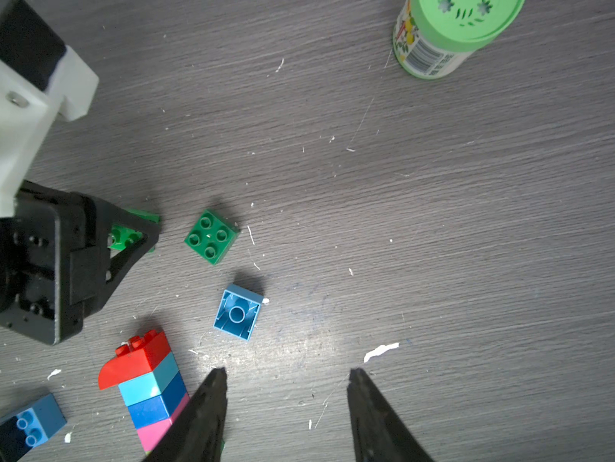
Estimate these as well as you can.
measured depth of the point at (564,133):
8.8 inches.
the point at (417,251) z distance from camera:
9.0 inches.
depth at the point at (591,156):
8.9 inches.
the point at (119,447) depth from viewpoint:
9.3 inches.
camera range to the point at (547,75):
8.7 inches.
the point at (590,38) observed depth:
8.7 inches.
distance camera to the point at (331,144):
8.8 inches.
